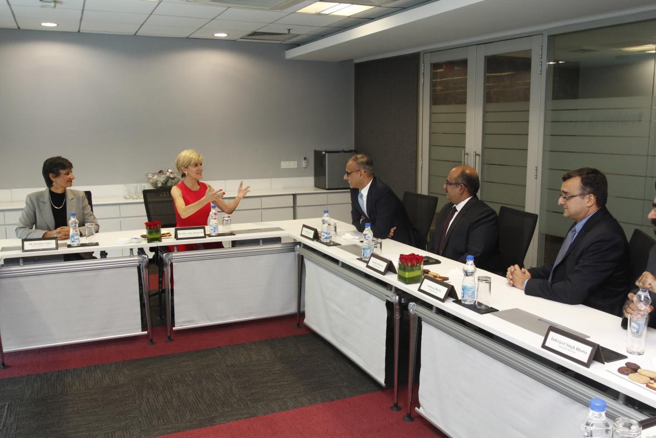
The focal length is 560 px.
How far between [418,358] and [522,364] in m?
1.31

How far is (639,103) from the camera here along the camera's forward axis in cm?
431

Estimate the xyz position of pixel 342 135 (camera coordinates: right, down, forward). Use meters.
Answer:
(0.21, -1.20, 8.03)

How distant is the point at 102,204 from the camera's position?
6.28m

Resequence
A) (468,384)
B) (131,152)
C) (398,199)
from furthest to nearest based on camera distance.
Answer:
(131,152) > (398,199) > (468,384)

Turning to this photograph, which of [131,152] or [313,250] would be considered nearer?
[313,250]

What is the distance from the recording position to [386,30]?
16.9 ft

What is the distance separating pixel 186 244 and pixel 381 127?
3.82 m

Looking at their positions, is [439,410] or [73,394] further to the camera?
[73,394]

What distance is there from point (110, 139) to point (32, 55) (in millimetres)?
1205

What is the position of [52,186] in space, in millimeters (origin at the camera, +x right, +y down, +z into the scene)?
(-2054, -239, 4168)

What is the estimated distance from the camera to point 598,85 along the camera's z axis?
463 cm

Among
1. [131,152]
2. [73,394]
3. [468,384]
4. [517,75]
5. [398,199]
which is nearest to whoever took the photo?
[468,384]

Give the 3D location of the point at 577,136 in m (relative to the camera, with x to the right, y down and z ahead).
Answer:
(2.15, -0.71, 4.81)

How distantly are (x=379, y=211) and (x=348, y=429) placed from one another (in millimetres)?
1686

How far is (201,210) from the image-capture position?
453cm

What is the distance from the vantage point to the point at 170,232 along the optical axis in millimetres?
4348

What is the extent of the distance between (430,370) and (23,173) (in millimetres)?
5477

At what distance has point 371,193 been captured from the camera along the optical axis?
13.6ft

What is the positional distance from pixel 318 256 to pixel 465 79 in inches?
121

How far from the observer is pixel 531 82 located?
5160 millimetres

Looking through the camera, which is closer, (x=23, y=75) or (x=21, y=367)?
(x=21, y=367)

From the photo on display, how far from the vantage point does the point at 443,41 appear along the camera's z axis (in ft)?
19.2
